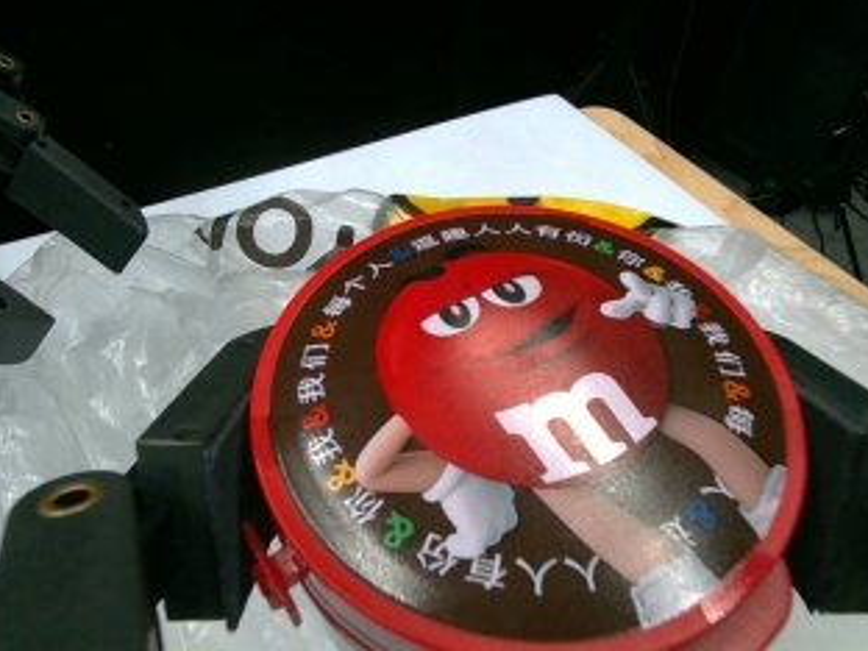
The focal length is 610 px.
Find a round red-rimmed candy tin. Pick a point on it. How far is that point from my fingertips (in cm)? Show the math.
Where the fingertips would meet: at (494, 352), depth ≈ 11.2 cm
Round red-rimmed candy tin: at (527, 427), depth ≈ 6.5 cm
Ahead = object depth - fingertip depth = 6.5 - 11.2 = -4.7 cm
Right of the fingertips ≈ 0.0 cm
Down from the fingertips ≈ 0.5 cm
Total distance = √(ahead² + right² + down²) = √((-4.7)² + 0.0² + 0.5²) = 4.7 cm
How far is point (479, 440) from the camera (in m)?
0.064
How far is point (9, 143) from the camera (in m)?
0.179
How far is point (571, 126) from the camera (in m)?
0.438
